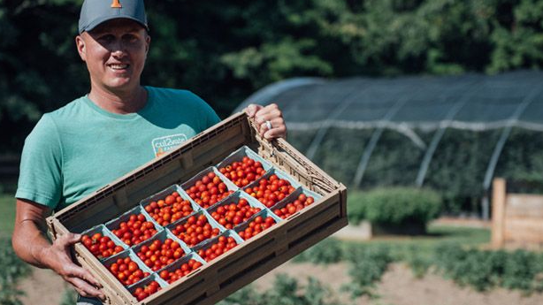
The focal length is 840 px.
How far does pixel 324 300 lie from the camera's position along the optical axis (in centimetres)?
926

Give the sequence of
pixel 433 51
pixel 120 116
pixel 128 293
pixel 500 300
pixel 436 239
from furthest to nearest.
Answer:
pixel 433 51 → pixel 436 239 → pixel 500 300 → pixel 120 116 → pixel 128 293

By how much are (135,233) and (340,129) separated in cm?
1903

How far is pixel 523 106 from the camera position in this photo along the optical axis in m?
19.8

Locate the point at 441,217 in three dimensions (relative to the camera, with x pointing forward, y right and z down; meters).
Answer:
(20.36, 4.12, 1.56)

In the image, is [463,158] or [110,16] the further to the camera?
[463,158]

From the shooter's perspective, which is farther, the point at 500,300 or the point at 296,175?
the point at 500,300

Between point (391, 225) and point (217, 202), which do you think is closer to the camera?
point (217, 202)

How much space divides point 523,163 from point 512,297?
10275 mm

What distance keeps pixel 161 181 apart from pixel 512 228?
10.9 m

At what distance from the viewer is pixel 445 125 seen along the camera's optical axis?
20.5 metres

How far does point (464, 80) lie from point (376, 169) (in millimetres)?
3701

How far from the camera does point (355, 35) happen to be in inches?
1456

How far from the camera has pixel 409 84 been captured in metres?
23.2

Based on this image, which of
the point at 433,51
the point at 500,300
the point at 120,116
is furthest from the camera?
the point at 433,51

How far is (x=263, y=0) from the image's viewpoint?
3582 cm

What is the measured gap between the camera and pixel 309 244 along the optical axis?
10.9 ft

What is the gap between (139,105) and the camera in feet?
11.5

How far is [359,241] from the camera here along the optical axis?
1572 cm

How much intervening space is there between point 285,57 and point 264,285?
78.5 feet

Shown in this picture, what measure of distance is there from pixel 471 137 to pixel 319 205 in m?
17.4

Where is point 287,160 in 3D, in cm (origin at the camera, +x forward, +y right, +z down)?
(356, 7, 3)

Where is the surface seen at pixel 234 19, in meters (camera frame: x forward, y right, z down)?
(35.43, -1.56, -5.63)
